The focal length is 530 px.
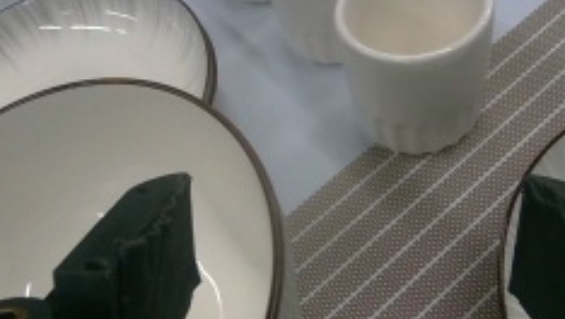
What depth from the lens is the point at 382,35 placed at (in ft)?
0.815

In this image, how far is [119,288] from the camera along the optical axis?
0.225 ft

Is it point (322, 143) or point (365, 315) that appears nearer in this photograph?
point (365, 315)

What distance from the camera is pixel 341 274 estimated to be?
0.230 meters

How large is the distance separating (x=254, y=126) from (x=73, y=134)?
0.124 meters

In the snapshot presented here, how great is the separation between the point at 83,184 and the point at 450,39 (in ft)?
0.570

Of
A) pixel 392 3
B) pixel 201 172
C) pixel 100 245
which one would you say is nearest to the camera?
pixel 100 245

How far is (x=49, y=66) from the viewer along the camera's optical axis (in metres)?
0.329

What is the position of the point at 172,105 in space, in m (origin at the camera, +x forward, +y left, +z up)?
(0.154, 0.032, 0.016)

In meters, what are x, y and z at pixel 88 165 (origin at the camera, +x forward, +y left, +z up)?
(0.180, 0.065, -0.002)

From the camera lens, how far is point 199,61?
0.275 metres

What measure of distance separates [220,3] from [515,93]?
0.192 m

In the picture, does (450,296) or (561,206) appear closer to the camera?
(561,206)

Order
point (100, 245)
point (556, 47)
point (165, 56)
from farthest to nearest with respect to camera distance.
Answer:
1. point (165, 56)
2. point (556, 47)
3. point (100, 245)

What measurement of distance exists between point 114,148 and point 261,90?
135 mm

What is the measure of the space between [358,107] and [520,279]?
15.1cm

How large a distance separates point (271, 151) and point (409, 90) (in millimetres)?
90

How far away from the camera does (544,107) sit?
0.250 metres

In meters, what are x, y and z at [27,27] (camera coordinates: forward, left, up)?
(0.327, 0.154, 0.080)

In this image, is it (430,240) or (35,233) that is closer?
(35,233)

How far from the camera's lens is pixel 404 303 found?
217mm

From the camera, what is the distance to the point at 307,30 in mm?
272

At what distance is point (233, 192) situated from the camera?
0.531 feet
